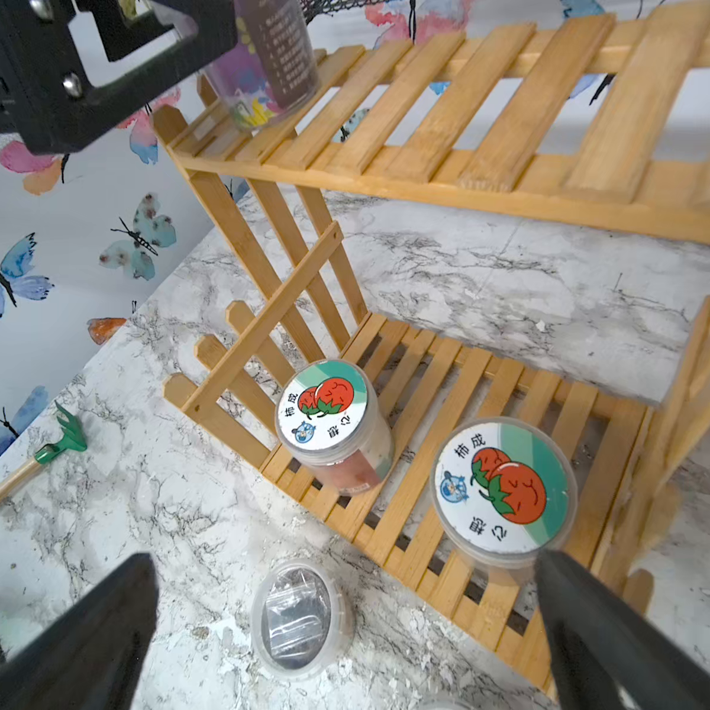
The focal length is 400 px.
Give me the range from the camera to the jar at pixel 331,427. 11.9 in
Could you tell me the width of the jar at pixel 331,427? 3.0 in
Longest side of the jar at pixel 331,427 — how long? 4.4 in
